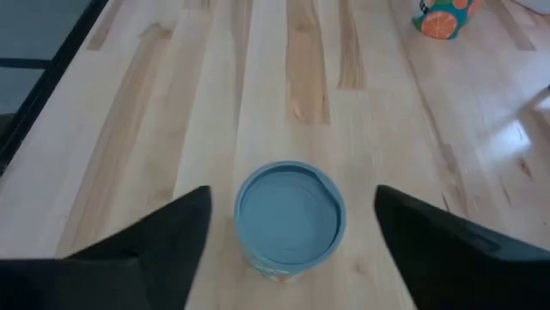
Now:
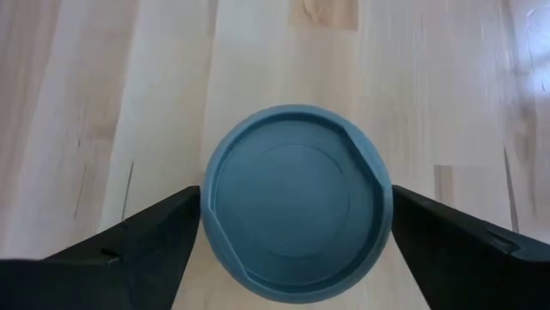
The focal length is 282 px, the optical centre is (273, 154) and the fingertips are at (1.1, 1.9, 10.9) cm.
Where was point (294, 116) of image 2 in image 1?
[288, 168]
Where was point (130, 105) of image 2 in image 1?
[183, 175]
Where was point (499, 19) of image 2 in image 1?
[424, 117]
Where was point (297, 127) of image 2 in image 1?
[290, 175]
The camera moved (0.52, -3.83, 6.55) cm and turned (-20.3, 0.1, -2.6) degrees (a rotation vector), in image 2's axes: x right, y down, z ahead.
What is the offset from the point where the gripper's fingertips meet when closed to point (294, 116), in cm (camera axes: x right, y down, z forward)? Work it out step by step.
In image 1: (288, 168)
Lens distortion: small
Corrected for the turn = (288, 168) rotated by (20.3, -0.1, 2.6) degrees = (290, 66)
Disparity in y = 66 - 116 = -50 px
Pixels from centre = 66 - 154 = -88 px
Depth = (focal length * move down - pixels from centre * move ahead) / disparity = (282 * (-3.83) - (-88) * 6.55) / (-50) = (-1080.06 - (-576.4)) / (-50) = -503.66 / (-50) = 10.1 cm
Right of the camera = (x - centre x) * depth / focal length = (294 - 273) * 10.1 / 282 = 0.8 cm
Down from the camera = (y - centre y) * depth / focal length = (116 - 154) * 10.1 / 282 = -1.4 cm
Offset = (right, down, depth) - fingertips = (0.8, -1.4, 10.1) - (1.1, 1.9, 10.9) = (-0.3, -3.3, -0.8) cm
If I closed now, would that point be between the fingertips? no
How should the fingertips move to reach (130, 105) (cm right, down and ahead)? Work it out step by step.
In image 1: (183, 175)
Lens distortion: small
Corrected for the turn = (183, 175) rotated by (20.3, -0.1, 2.6) degrees = (180, 69)
Disparity in x = 180 - 130 = 50 px
Pixels from centre = 180 - 273 = -93 px
Depth = (focal length * move right - pixels from centre * move ahead) / disparity = (282 * 0.52 - (-93) * 6.55) / 50 = (146.64 - (-609.15)) / 50 = 755.79 / 50 = 15.1 cm
Right of the camera = (x - centre x) * depth / focal length = (130 - 273) * 15.1 / 282 = -7.7 cm
Down from the camera = (y - centre y) * depth / focal length = (105 - 154) * 15.1 / 282 = -2.6 cm
Offset = (right, down, depth) - fingertips = (-7.7, -2.6, 15.1) - (1.1, 1.9, 10.9) = (-8.8, -4.5, 4.2) cm
If I closed now, would that point be between the fingertips? no
